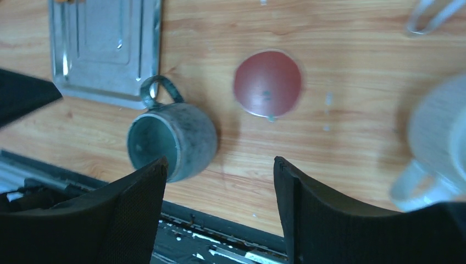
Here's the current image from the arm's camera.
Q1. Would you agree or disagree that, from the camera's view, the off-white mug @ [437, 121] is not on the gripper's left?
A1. agree

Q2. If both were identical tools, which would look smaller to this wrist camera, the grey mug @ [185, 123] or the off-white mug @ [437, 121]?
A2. the grey mug

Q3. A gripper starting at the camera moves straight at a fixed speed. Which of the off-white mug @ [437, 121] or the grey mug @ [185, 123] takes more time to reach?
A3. the grey mug

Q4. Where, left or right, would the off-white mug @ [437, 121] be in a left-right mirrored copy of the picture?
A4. left

